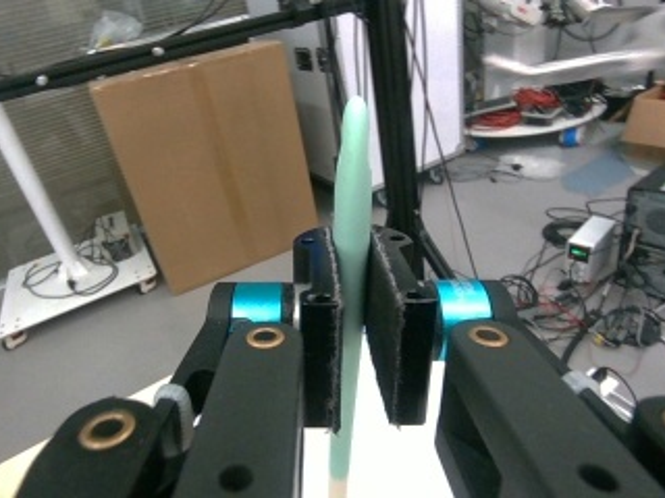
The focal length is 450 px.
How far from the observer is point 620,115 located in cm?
274.1

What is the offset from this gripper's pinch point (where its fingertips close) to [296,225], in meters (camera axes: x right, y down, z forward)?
(-0.172, -0.116, 1.968)

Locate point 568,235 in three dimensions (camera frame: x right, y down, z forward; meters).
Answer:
(0.938, -0.054, 1.865)

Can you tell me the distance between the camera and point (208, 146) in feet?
5.74

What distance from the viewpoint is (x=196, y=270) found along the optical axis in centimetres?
193.6

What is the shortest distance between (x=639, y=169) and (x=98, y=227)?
2.67m

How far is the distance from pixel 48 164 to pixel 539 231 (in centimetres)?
227.1

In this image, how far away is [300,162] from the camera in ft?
6.48

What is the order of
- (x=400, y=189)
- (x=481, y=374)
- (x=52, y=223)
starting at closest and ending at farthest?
(x=481, y=374) < (x=400, y=189) < (x=52, y=223)

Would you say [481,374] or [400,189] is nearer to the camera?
[481,374]

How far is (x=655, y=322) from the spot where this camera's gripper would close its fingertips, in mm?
1612

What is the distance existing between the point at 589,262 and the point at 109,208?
7.146 ft

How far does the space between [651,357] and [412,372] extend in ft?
5.07

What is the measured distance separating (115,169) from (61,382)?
1147mm

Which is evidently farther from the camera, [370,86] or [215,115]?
[215,115]

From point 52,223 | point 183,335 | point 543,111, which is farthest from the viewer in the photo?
point 543,111

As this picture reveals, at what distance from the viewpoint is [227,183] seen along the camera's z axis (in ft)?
6.06

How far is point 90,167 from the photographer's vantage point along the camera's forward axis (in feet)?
7.18

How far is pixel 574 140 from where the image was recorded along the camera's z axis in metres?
2.65

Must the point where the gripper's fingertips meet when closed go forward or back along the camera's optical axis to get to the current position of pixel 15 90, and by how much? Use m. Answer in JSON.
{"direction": "forward", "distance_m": 0.743}

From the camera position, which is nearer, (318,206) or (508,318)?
(508,318)

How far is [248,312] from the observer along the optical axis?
0.275 feet

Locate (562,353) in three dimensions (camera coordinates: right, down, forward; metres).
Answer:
(0.673, 0.309, 1.373)

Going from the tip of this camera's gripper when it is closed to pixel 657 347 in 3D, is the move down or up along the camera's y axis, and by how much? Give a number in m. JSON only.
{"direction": "down", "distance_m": 0.277}

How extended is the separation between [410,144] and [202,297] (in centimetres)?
107.9

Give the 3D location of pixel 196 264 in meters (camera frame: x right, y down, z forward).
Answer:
(-0.592, 0.068, 1.925)

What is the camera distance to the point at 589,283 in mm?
1578
